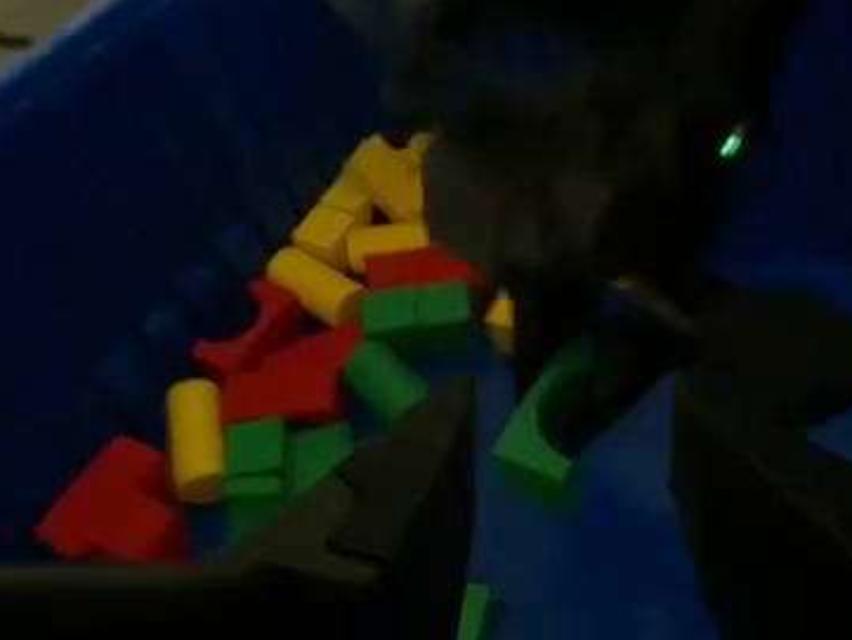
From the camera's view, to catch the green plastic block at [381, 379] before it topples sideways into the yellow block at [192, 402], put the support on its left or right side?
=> left
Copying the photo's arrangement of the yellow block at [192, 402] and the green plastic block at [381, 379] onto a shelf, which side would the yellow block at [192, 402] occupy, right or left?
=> left
